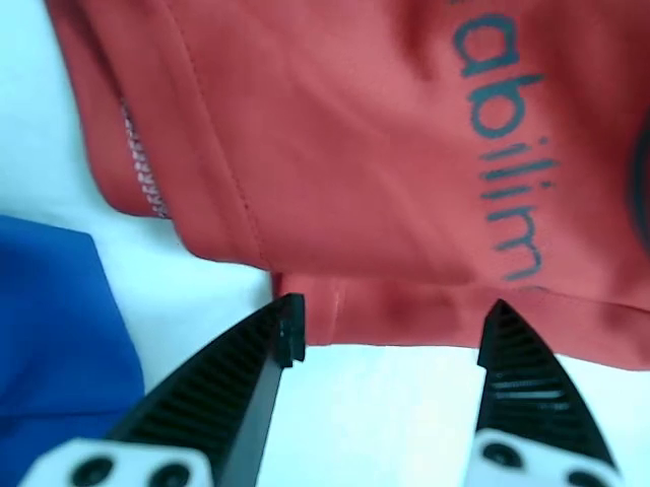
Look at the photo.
Prompt: What's the depth to the blue cloth near (x=51, y=336), in cm? Digits only.
Response: 13.5

Prompt: What's the depth to the red shirt near (x=355, y=152), in cm? Digits only.
Response: 12.6

Prompt: What's the depth to the point at (x=286, y=280), in cm? Digits only.
Response: 14.1

Prompt: What's the depth to the point at (x=199, y=264), in cm? Digits only.
Response: 13.9

Prompt: What's the depth to the point at (x=185, y=154), in cm? Digits only.
Response: 12.0

Prompt: What's the depth to the point at (x=302, y=20), in cm? Digits only.
Response: 11.1

Prompt: How far away does the point at (x=285, y=114) sit from the point where this was shot, in cm? Digits only.
Response: 12.0

